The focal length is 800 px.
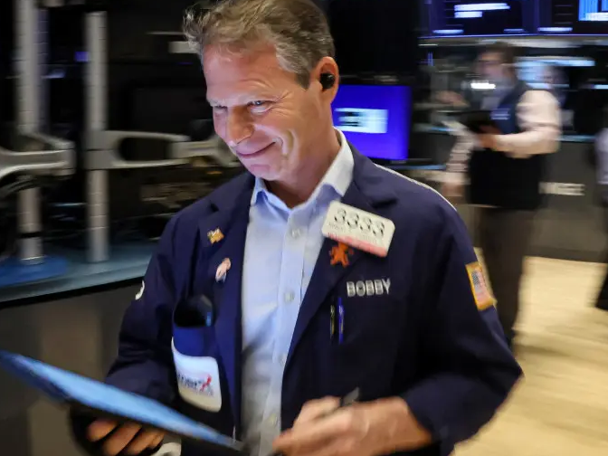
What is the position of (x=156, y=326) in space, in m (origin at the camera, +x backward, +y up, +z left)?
(-1.34, -0.16, 0.24)

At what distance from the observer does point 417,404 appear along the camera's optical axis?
3.70ft

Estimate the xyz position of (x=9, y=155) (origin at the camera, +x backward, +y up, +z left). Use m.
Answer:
(-2.03, 0.19, 0.75)

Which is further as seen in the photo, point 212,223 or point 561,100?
point 561,100

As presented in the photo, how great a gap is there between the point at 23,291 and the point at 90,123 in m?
0.54

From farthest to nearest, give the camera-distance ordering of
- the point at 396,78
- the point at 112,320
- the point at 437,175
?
the point at 437,175 > the point at 396,78 > the point at 112,320

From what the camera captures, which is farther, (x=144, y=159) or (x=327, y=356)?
(x=144, y=159)

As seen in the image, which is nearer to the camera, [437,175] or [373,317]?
[373,317]

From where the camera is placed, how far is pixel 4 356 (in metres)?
1.10

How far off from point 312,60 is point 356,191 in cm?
21

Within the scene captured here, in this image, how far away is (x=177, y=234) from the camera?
1338 millimetres

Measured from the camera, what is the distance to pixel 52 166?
6.95 ft

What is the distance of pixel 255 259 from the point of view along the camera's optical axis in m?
1.25

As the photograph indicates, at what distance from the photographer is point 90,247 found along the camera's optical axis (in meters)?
2.41

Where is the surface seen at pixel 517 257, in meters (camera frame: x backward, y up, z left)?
(-4.62, -0.17, -1.22)

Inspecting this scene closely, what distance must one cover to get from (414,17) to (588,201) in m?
4.94

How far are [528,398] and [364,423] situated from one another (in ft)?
11.3

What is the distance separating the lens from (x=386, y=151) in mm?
3753

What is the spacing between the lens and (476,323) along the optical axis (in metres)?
1.18

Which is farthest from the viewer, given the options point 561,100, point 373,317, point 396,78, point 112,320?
point 561,100

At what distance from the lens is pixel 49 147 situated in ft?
7.32

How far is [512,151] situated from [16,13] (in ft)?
9.66

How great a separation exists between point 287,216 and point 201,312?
0.65 feet
